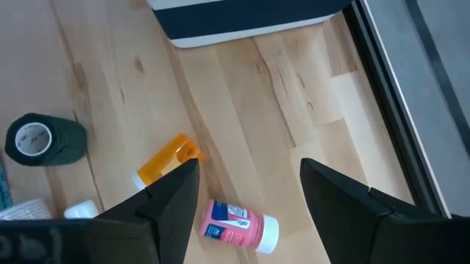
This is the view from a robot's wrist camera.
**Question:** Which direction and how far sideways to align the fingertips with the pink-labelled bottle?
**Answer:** 6 millimetres to the left.

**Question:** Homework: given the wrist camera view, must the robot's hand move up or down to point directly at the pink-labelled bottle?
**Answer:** Down.

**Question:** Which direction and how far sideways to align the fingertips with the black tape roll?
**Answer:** 192 millimetres to the left.

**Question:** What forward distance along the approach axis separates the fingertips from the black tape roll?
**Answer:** 112 millimetres.

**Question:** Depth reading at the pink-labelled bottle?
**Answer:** 240 millimetres.

